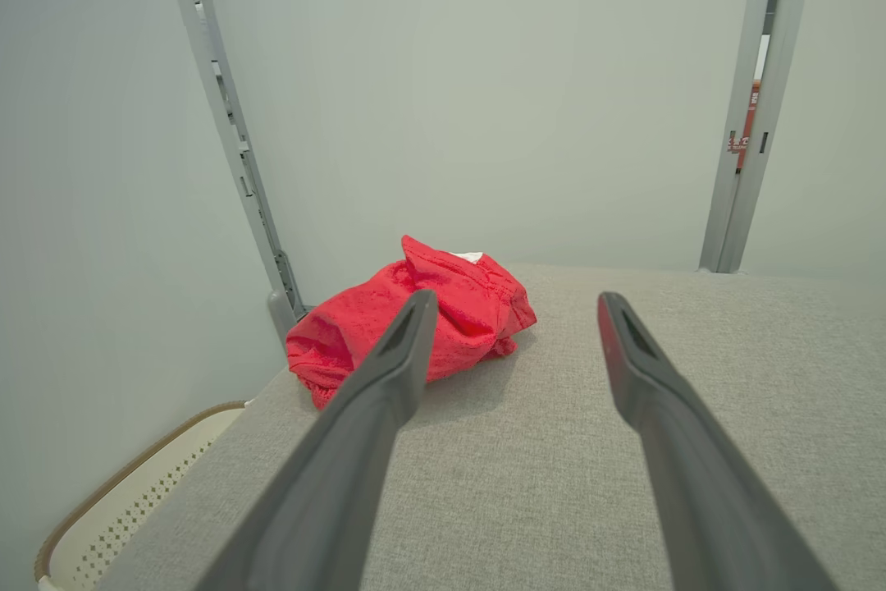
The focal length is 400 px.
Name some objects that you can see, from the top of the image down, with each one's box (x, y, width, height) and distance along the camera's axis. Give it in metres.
- red cloth: [286, 236, 251, 174], 0.312 m
- white plastic basket: [34, 401, 213, 190], 0.459 m

